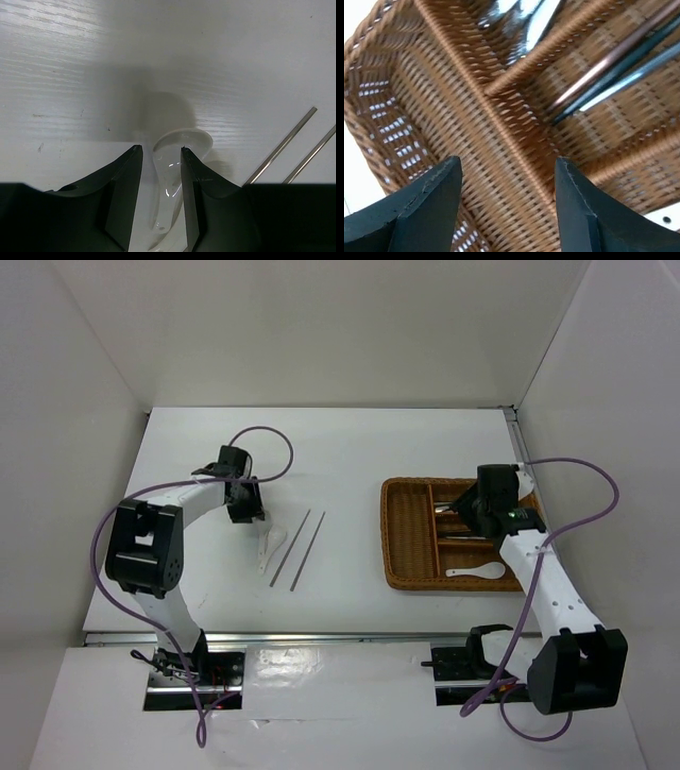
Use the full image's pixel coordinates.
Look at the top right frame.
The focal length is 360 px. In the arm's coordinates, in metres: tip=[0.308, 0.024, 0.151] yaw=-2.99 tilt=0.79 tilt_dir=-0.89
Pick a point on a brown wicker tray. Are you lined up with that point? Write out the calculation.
Brown wicker tray: at (395, 112)
Going straight down, the gripper lands at: (593, 112)
Error right in the image: about -0.179 m
Error up in the image: about -0.012 m
Image right, in the arm's axes = (cos(yaw), sin(yaw)) = (cos(-2.99), sin(-2.99)) = (-0.989, -0.151)
Image up, in the arm's axes = (-sin(yaw), cos(yaw)) = (0.151, -0.989)
Move = error right * image right + error up * image up = -0.179 * (-0.989, -0.151) + (-0.012) * (0.151, -0.989) = (0.175, 0.039) m
New position = tip + move = (0.308, 0.024) + (0.175, 0.039) = (0.483, 0.063) m
Distance to move = sqrt(0.175^2 + 0.039^2) = 0.179 m
Lined up (within 0.02 m)? 0.179 >= 0.02, so no
